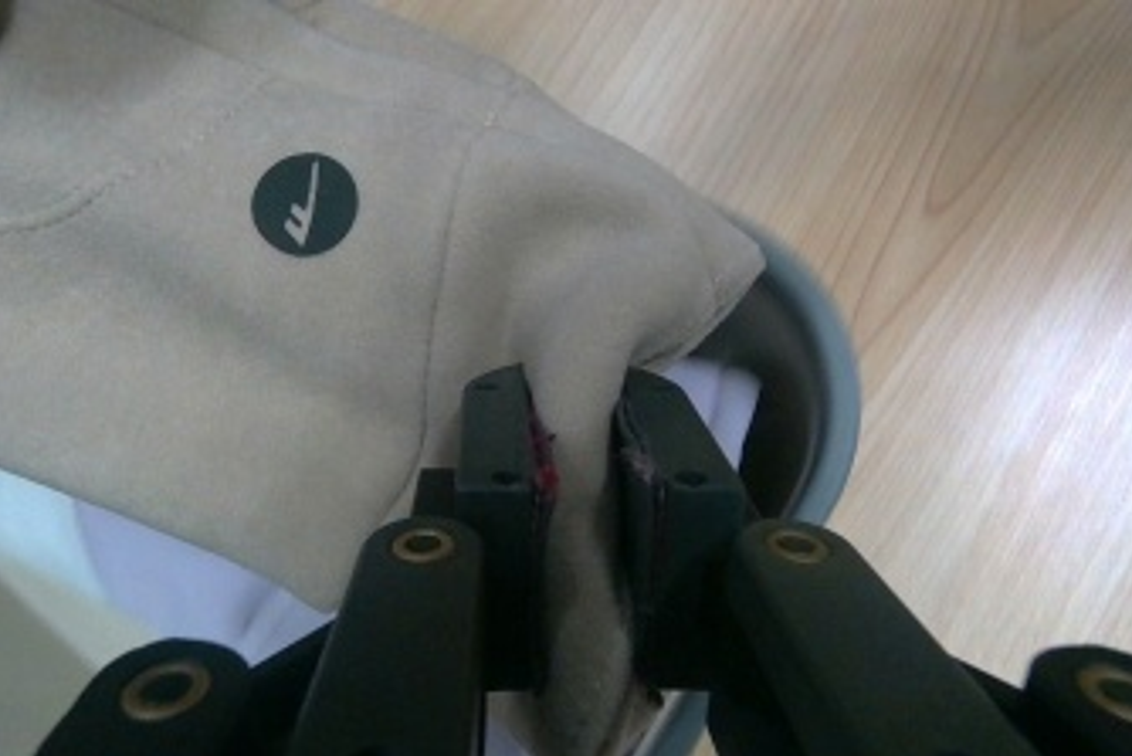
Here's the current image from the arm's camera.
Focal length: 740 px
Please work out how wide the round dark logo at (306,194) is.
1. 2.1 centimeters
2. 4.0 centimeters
1. 2.1 centimeters

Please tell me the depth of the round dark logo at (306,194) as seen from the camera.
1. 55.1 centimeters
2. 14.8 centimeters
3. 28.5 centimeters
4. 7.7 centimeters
2. 14.8 centimeters

